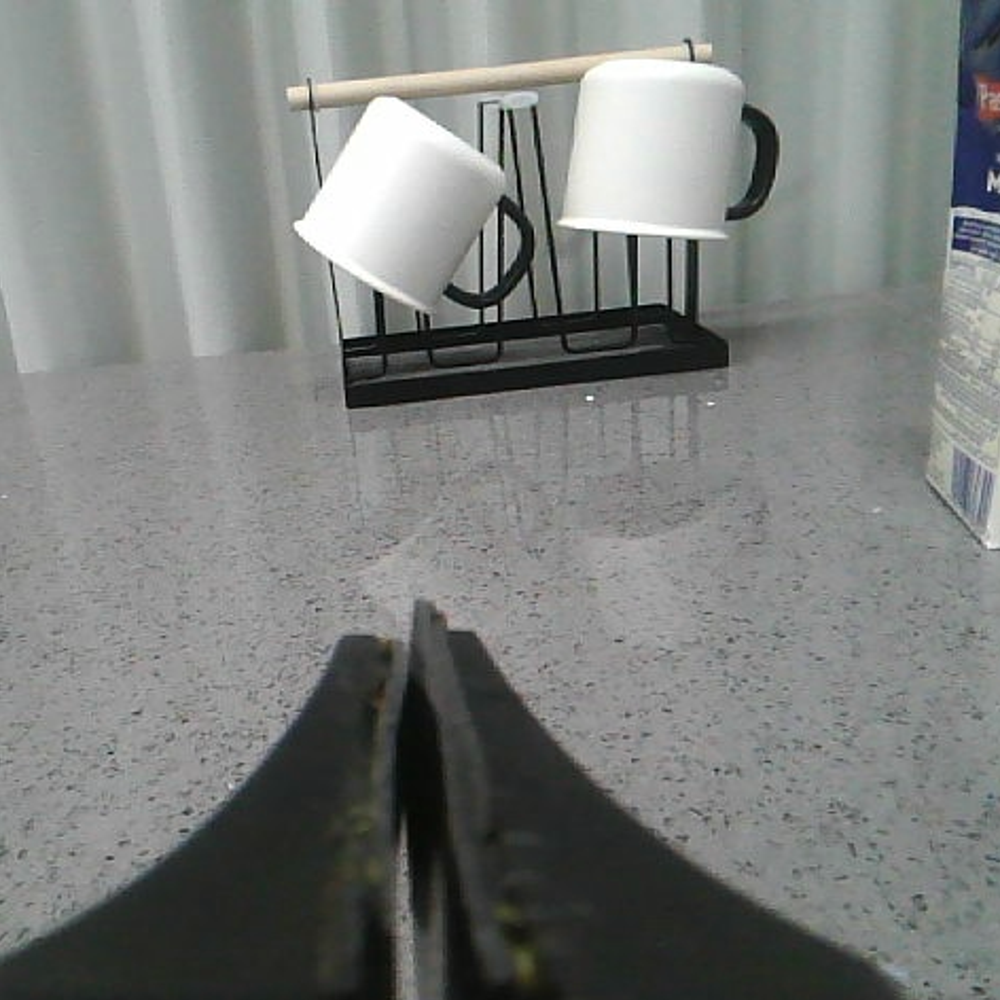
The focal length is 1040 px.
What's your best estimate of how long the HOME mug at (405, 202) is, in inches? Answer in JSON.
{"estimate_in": 4.9}
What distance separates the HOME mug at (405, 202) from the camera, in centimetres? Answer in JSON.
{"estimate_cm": 54.1}
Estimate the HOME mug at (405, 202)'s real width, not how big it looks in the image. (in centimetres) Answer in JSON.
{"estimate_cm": 8.5}
